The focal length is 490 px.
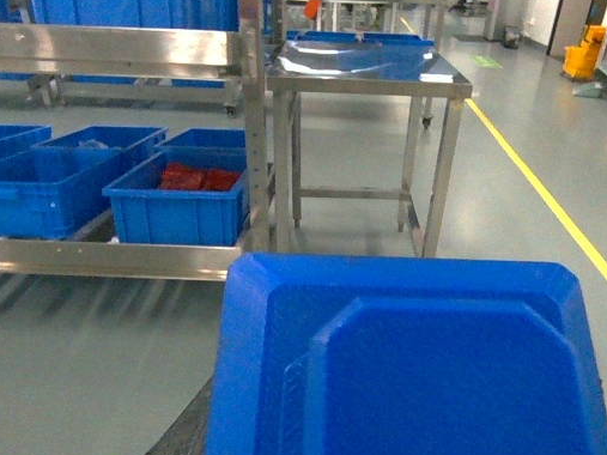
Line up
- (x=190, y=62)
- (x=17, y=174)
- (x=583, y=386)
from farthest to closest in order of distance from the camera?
(x=17, y=174)
(x=190, y=62)
(x=583, y=386)

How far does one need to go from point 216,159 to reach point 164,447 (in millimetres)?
1705

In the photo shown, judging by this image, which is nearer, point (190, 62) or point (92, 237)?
point (190, 62)

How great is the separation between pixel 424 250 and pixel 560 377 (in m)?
1.532

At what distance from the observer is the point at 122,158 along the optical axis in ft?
5.667

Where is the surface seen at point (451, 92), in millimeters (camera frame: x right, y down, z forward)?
(396, -359, 1278)

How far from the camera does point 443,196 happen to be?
144.0cm

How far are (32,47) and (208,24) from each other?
0.399 meters

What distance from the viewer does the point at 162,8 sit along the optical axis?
3.469 ft

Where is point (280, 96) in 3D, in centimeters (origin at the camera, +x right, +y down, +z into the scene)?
(-5.9, -35.0, 131.1)

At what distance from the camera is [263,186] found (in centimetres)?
137.8

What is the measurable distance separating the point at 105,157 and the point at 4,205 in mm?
413

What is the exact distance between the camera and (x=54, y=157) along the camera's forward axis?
174.6 centimetres

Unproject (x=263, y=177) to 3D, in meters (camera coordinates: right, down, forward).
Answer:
(-0.109, -0.138, 1.368)

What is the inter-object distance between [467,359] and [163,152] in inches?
69.48

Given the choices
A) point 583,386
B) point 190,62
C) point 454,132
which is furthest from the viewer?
point 454,132

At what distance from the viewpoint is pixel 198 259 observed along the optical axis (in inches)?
53.55

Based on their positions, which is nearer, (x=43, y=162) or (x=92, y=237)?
(x=92, y=237)

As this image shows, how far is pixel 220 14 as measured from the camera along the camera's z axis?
53.70 inches

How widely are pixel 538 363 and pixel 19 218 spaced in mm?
1579

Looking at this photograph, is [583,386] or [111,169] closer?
[583,386]

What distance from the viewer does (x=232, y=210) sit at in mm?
1339

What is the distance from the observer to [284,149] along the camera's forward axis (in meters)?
1.400
